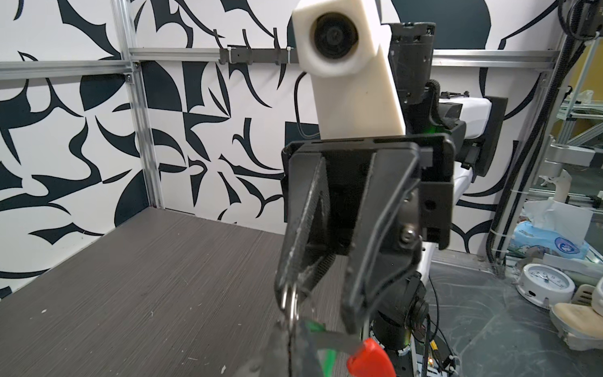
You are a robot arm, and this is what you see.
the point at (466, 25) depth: 0.562 metres.
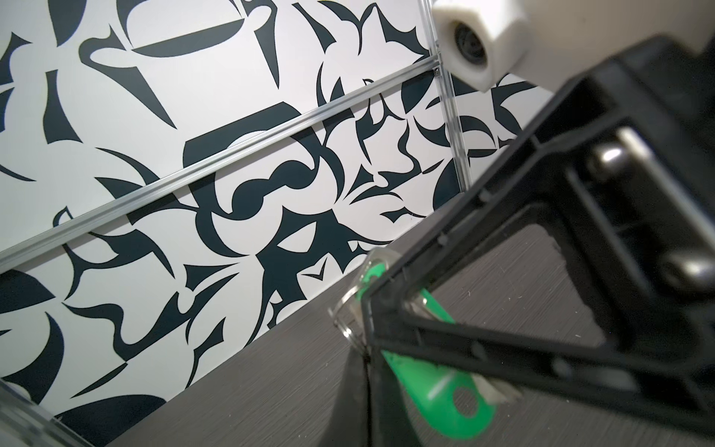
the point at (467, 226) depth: 0.068 metres.
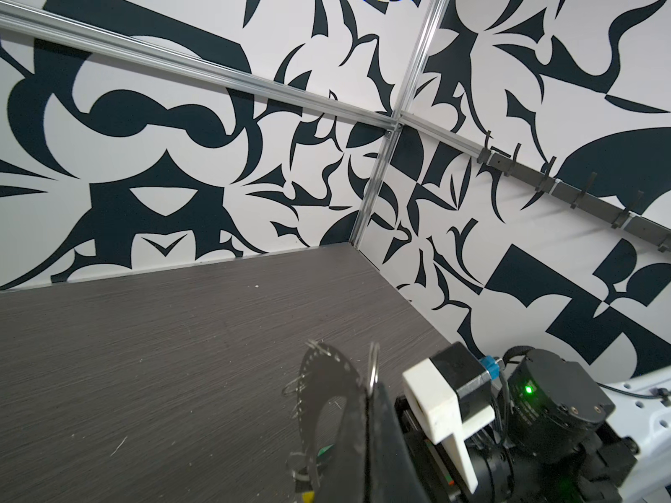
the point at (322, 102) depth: 0.688 metres.
